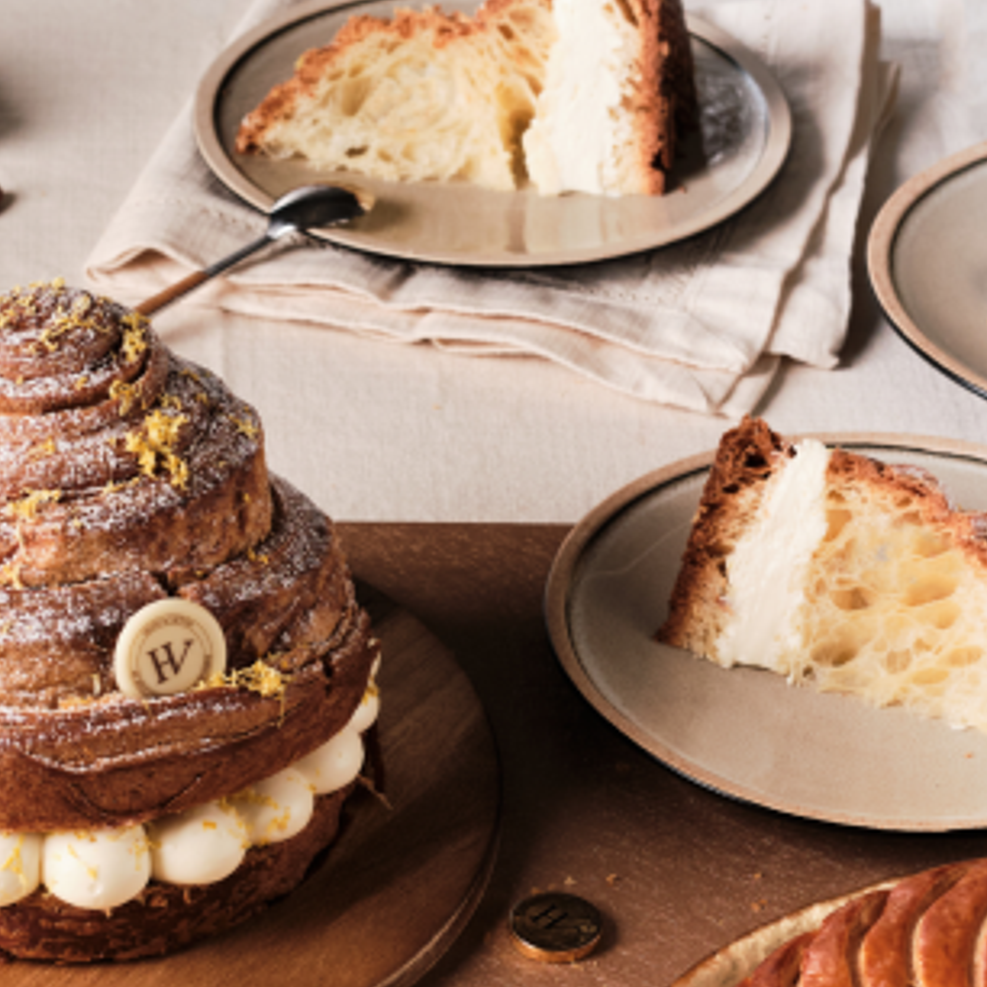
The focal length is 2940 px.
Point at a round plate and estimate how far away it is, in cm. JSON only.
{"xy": [485, 211], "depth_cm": 102.9}
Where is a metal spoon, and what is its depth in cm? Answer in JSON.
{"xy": [279, 227], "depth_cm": 101.9}
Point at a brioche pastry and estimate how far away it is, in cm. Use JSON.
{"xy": [20, 649], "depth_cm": 71.5}
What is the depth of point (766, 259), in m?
1.036
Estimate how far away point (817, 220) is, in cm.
105.8
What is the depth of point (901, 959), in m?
0.658
